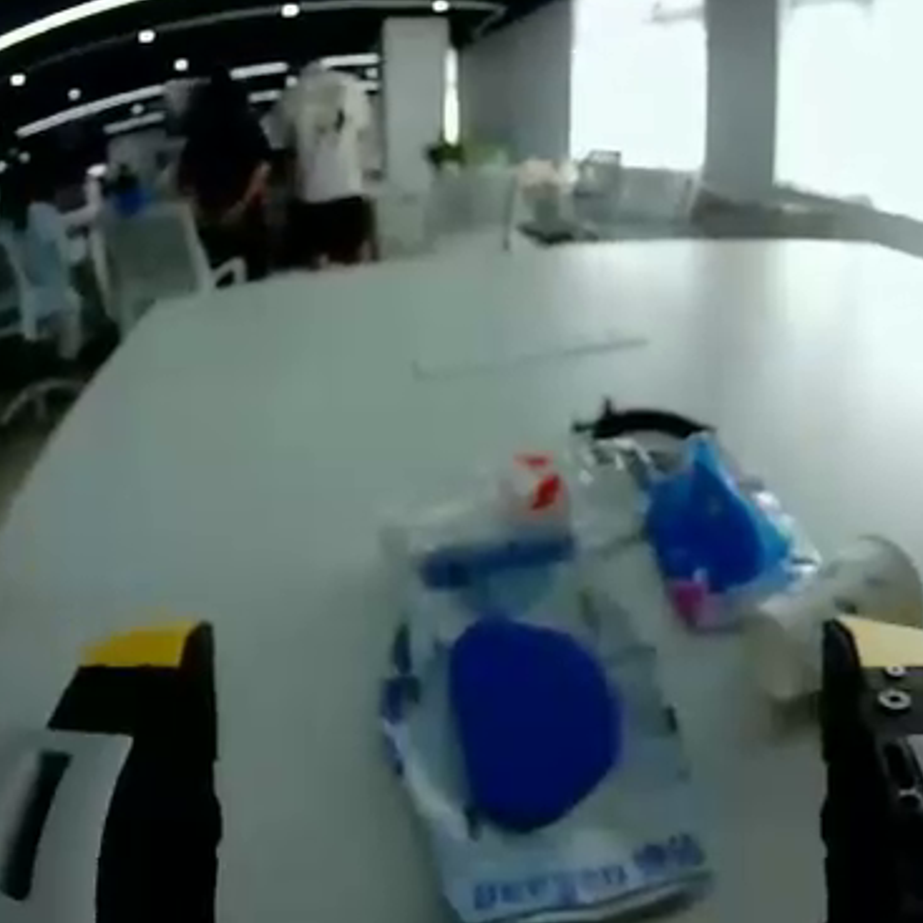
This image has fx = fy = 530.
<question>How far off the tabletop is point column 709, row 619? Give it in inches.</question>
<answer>roughly 0 inches</answer>
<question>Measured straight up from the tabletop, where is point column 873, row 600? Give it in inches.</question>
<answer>roughly 2 inches</answer>
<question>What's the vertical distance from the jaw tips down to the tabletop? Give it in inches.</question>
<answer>roughly 5 inches</answer>
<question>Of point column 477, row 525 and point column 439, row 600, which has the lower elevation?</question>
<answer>point column 439, row 600</answer>
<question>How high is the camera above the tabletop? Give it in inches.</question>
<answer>roughly 9 inches</answer>
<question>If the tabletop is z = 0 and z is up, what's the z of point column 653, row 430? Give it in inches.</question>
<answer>roughly 0 inches</answer>
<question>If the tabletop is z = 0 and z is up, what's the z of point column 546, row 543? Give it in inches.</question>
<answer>roughly 1 inch</answer>
